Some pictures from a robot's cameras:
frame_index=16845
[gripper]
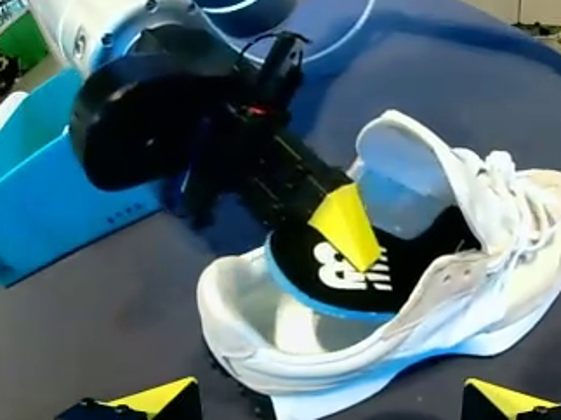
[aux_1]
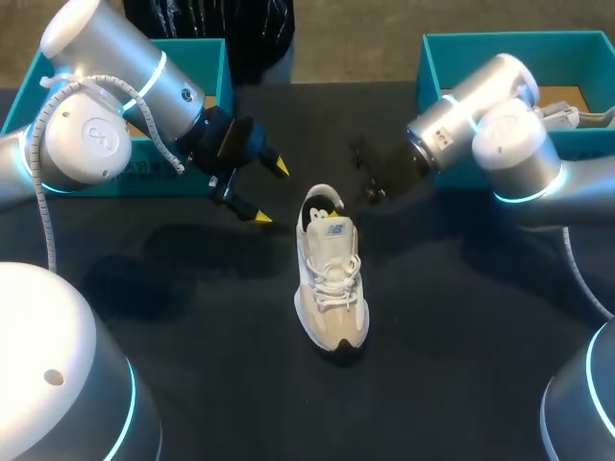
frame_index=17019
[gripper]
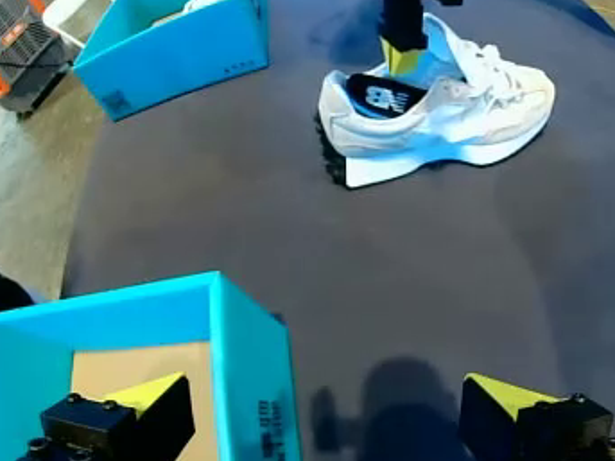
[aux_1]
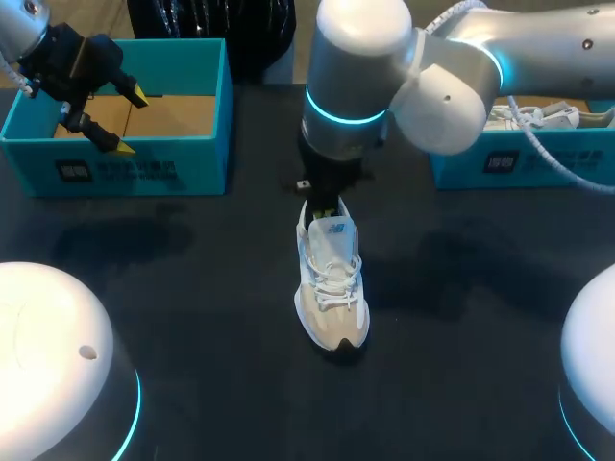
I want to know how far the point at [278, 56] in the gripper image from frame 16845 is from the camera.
16.7 cm.

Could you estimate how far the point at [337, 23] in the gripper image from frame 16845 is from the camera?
67.8 cm.

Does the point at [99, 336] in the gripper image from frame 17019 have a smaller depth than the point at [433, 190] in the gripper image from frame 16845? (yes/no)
No.

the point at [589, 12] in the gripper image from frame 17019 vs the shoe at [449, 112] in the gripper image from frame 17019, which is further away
The point at [589, 12] in the gripper image from frame 17019.

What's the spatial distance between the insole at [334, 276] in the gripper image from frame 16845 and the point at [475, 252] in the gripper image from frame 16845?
6.7 cm.

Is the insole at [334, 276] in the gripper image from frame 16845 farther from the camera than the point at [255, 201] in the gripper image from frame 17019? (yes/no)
No.

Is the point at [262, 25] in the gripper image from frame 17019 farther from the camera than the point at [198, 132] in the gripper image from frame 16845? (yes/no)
Yes.

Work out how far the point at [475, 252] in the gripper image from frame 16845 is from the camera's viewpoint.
15.2 cm.

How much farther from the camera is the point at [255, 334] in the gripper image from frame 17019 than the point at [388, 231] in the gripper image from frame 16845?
7.6 cm.

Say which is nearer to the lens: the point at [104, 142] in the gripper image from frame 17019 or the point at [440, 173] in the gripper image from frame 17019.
The point at [440, 173] in the gripper image from frame 17019.

